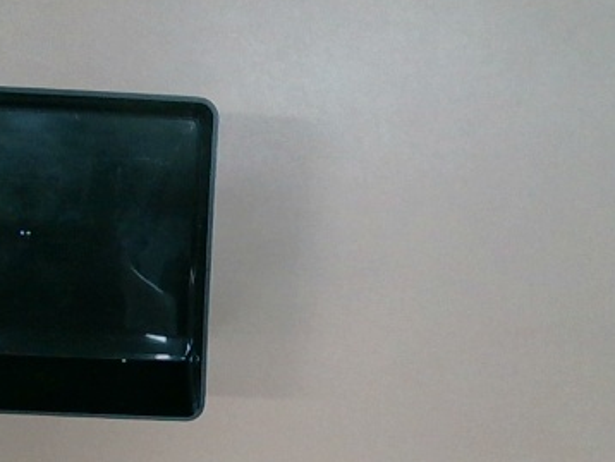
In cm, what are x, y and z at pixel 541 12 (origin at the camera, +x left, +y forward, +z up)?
(-18.9, 58.0, 17.7)

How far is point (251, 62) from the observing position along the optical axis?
55.4 centimetres

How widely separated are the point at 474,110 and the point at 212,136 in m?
0.241

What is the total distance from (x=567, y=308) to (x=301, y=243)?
9.83 inches

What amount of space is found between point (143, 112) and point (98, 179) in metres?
0.070

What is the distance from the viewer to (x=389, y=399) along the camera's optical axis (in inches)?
24.42

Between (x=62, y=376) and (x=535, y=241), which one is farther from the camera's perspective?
(x=535, y=241)

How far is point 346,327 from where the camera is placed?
23.76 inches

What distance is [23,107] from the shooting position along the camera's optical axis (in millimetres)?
533

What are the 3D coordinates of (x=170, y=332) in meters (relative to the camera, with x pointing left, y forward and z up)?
(0.123, 0.584, -0.091)

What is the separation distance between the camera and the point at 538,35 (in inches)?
22.95

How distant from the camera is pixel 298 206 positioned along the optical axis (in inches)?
22.83

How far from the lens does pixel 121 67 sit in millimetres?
540

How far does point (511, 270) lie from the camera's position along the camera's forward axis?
615 mm

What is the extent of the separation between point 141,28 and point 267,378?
32.2 centimetres

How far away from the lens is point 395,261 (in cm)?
59.9

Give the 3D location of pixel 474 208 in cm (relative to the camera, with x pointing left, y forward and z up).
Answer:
(-14.3, 60.0, 1.8)

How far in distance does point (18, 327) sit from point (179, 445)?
0.185 m

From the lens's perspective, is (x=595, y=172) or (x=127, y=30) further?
(x=595, y=172)

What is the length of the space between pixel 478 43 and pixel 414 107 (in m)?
0.071

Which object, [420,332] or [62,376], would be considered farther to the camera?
[420,332]
